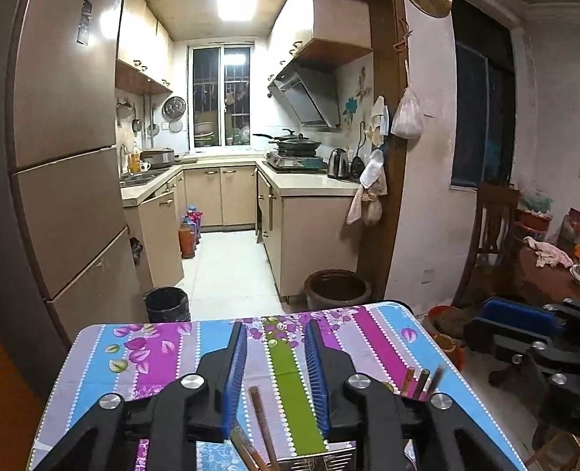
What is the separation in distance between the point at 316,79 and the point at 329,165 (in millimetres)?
717

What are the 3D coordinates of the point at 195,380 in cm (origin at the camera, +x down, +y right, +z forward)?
(4.5, -2.9, 7.4)

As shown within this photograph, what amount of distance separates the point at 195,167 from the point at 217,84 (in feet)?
3.829

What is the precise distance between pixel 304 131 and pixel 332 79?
2.774 feet

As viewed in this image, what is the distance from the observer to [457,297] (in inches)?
66.76

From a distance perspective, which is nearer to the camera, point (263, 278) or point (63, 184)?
point (63, 184)

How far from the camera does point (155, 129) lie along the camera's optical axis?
2830mm

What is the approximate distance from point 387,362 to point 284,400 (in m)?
0.208

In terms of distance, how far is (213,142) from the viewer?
320.5cm

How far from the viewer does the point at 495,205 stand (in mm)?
1475

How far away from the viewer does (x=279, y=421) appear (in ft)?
1.137

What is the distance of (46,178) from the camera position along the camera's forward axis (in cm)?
49.7

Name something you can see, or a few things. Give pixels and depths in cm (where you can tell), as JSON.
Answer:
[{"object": "black bin", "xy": [167, 306]}, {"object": "cluttered wooden table", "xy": [541, 281]}, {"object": "brown crock", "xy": [335, 289], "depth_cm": 168.2}]

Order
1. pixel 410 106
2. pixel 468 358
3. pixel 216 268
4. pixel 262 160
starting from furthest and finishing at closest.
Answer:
pixel 262 160, pixel 216 268, pixel 468 358, pixel 410 106

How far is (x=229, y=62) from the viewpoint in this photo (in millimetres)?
2872

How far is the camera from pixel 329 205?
1585mm

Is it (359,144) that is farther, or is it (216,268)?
(216,268)

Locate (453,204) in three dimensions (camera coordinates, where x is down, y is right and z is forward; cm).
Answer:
(-20.3, 98.3, 146.1)
